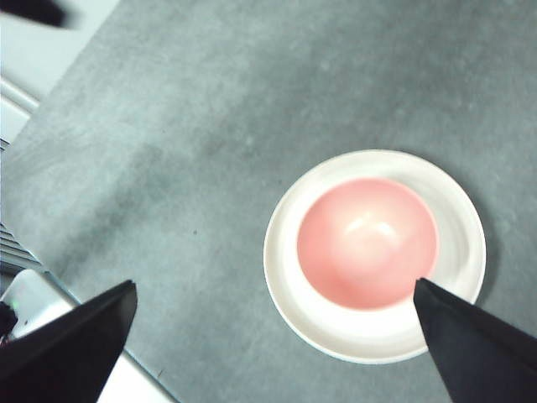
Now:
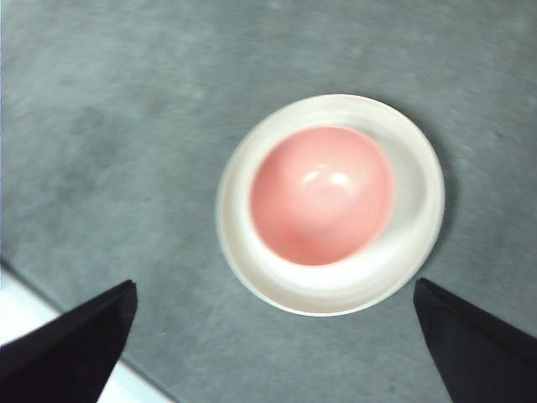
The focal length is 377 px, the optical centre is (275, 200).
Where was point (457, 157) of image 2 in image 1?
[498, 218]
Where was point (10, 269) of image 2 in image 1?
[58, 286]
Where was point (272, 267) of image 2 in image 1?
[312, 308]
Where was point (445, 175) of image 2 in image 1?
[486, 234]
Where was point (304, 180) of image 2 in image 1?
[350, 228]
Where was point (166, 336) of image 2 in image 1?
[203, 366]
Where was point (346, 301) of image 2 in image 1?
[384, 349]
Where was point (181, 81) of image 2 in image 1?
[235, 127]
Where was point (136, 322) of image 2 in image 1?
[174, 350]
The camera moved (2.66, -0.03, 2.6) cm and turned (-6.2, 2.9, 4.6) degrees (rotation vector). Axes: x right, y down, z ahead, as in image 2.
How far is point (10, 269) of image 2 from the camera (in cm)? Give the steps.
Same point in image 1: (58, 286)
Lens distortion: small
With the camera's turn undone = (58, 286) rotated by (6.2, -2.9, -4.6) degrees = (43, 264)
Parallax in x = 43 - 10 = 33 px
Pixels from centre = 43 - 275 = -232 px
Depth = (focal length * move right - pixels from centre * move ahead) / parallax = (377 * 2.66 - (-232) * 2.6) / 33 = (1002.82 - (-603.2)) / 33 = 1606.02 / 33 = 48.7 cm
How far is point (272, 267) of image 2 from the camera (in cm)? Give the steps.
Same point in image 1: (312, 308)
Lens distortion: small
With the camera's turn undone = (312, 308) rotated by (6.2, -2.9, -4.6) degrees = (299, 262)
Parallax in x = 299 - 272 = 27 px
Pixels from centre = 299 - 275 = 24 px
Depth = (focal length * move right - pixels from centre * move ahead) / parallax = (377 * 2.66 - 24 * 2.6) / 27 = (1002.82 - 62.4) / 27 = 940.42 / 27 = 34.8 cm
